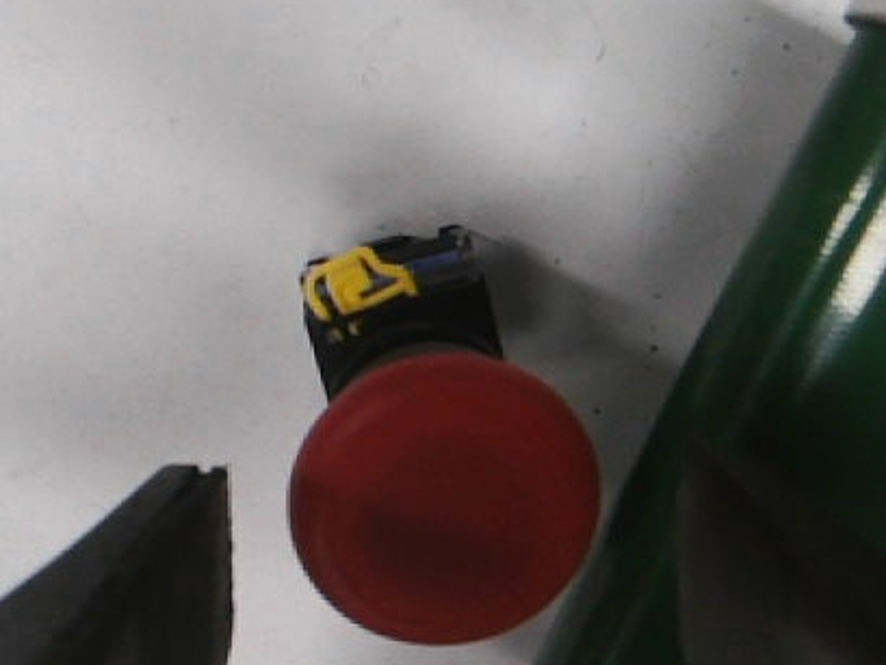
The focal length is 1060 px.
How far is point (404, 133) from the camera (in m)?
0.192
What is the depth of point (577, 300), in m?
0.204
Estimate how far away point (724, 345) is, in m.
0.143
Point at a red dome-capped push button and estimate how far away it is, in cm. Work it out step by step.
Pixel: (443, 501)
Endpoints: (291, 498), (598, 498)
Apparent size = 598 − 291 = 307 px
Physical size ≈ 3.8 cm
Depth = focal length × physical size / apparent size = 1060 × 3.8 / 307 = 13.1 cm
